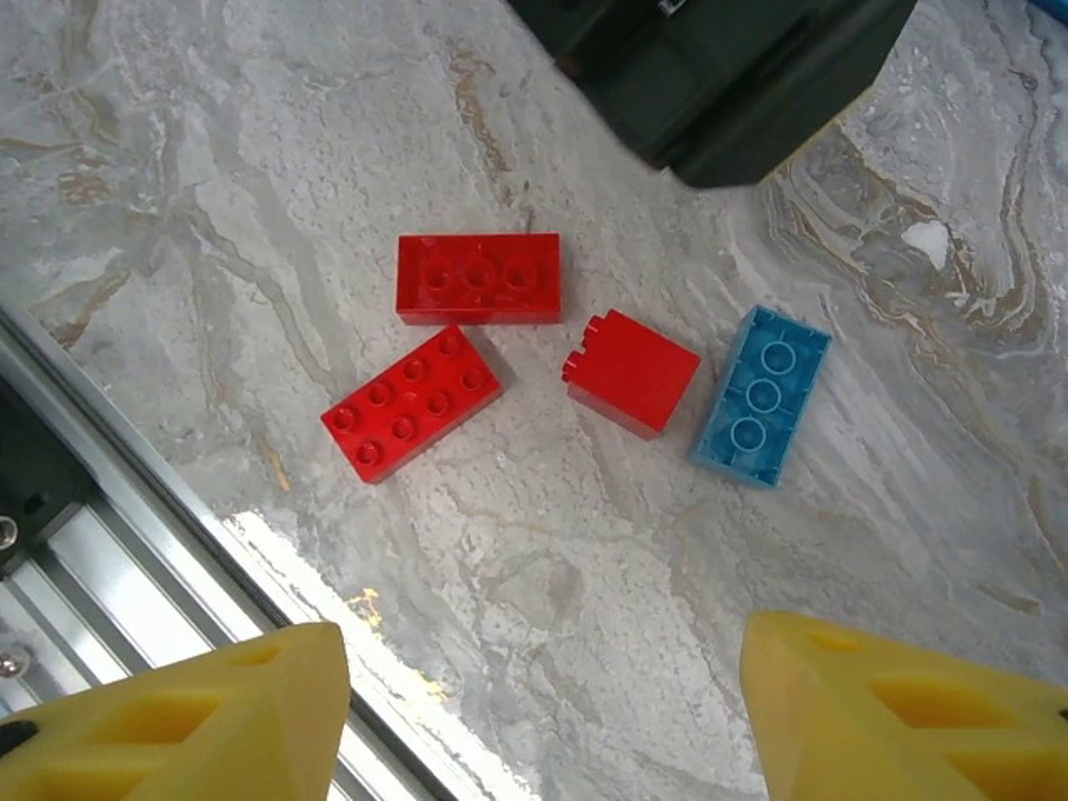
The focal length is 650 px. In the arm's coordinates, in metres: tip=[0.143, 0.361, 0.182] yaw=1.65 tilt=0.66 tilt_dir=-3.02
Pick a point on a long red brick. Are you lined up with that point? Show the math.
Long red brick: pixel (413, 403)
Going straight down, the gripper lands at: (556, 581)
Gap right in the picture ≈ -0.054 m
Gap up in the picture ≈ 0.068 m
Picture right, in the arm's axes = (cos(yaw), sin(yaw)) = (cos(1.65), sin(1.65)) = (-0.079, 0.997)
Picture up, in the arm's axes = (-sin(yaw), cos(yaw)) = (-0.997, -0.079)
Move = gap right × picture right + gap up × picture up = -0.054 × (-0.079, 0.997) + 0.068 × (-0.997, -0.079) = (-0.064, -0.059) m
New position = tip + move = (0.143, 0.361) + (-0.064, -0.059) = (0.079, 0.302) m
Length of the move = √((-0.064)² + (-0.059)²) = 0.087 m
Lined up (within 0.02 m)? 0.087 ≥ 0.02, so no
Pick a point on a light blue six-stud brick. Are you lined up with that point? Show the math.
Light blue six-stud brick: pixel (763, 396)
Going straight down, the gripper lands at: (556, 581)
Gap right in the picture ≈ 0.080 m
Gap up in the picture ≈ 0.068 m
Picture right, in the arm's axes = (cos(yaw), sin(yaw)) = (cos(1.65), sin(1.65)) = (-0.079, 0.997)
Picture up, in the arm's axes = (-sin(yaw), cos(yaw)) = (-0.997, -0.079)
Move = gap right × picture right + gap up × picture up = 0.080 × (-0.079, 0.997) + 0.068 × (-0.997, -0.079) = (-0.074, 0.074) m
New position = tip + move = (0.143, 0.361) + (-0.074, 0.074) = (0.069, 0.435) m
Length of the move = √((-0.074)² + 0.074²) = 0.105 m
Lined up (within 0.02 m)? 0.105 ≥ 0.02, so no
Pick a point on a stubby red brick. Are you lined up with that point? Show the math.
Stubby red brick: pixel (633, 372)
Going straight down, the gripper lands at: (556, 581)
Gap right in the picture ≈ 0.030 m
Gap up in the picture ≈ 0.075 m
Picture right, in the arm's axes = (cos(yaw), sin(yaw)) = (cos(1.65), sin(1.65)) = (-0.079, 0.997)
Picture up, in the arm's axes = (-sin(yaw), cos(yaw)) = (-0.997, -0.079)
Move = gap right × picture right + gap up × picture up = 0.030 × (-0.079, 0.997) + 0.075 × (-0.997, -0.079) = (-0.077, 0.024) m
New position = tip + move = (0.143, 0.361) + (-0.077, 0.024) = (0.066, 0.385) m
Length of the move = √((-0.077)² + 0.024²) = 0.081 m
Lined up (within 0.02 m)? 0.081 ≥ 0.02, so no
